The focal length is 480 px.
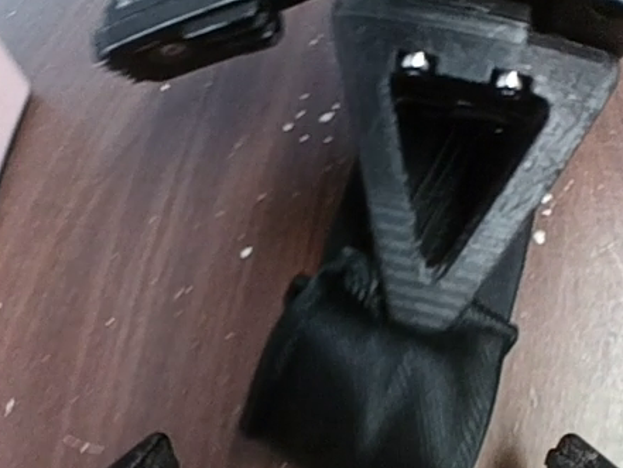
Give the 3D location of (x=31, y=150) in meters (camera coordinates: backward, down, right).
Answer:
(-0.229, -0.044, -0.154)

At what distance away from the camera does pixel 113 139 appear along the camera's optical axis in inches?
8.28

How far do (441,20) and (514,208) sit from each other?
44 mm

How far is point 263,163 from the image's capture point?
0.580 ft

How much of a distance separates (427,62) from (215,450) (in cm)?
11.9

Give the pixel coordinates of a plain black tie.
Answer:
[382,398]

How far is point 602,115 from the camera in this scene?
0.486ft

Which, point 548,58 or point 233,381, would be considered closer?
point 548,58

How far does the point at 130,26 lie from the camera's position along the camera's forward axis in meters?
0.116

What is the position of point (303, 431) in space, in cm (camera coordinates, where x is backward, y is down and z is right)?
(-10.6, 4.7, -0.3)

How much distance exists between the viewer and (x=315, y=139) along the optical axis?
17.6cm

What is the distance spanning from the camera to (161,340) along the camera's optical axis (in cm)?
15.3

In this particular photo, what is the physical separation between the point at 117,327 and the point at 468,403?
121 millimetres

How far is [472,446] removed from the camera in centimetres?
9.5

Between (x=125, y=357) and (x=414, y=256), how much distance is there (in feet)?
0.351

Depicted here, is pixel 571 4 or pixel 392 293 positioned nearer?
pixel 571 4

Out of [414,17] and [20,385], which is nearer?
[414,17]

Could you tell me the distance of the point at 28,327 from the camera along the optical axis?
0.563 ft
